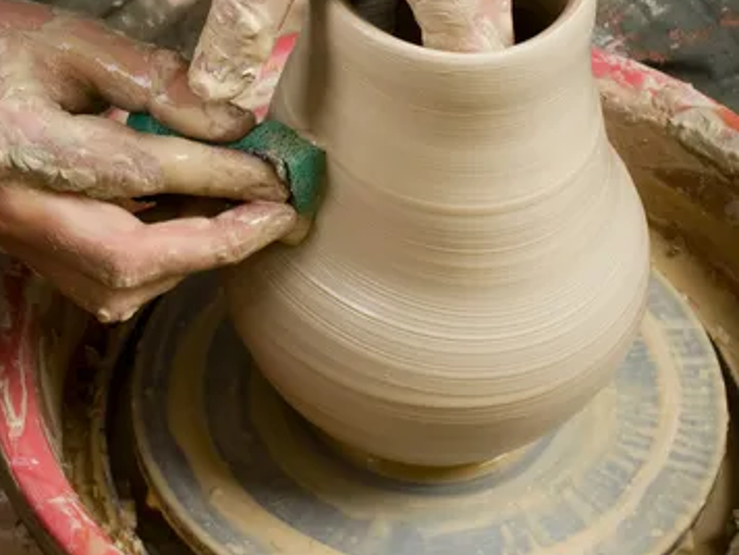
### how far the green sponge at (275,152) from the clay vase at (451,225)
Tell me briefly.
Roughly 0.07 metres in a straight line.

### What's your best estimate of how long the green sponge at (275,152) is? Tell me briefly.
Maybe 0.07 metres.

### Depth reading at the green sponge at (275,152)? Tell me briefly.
0.77 metres from the camera.

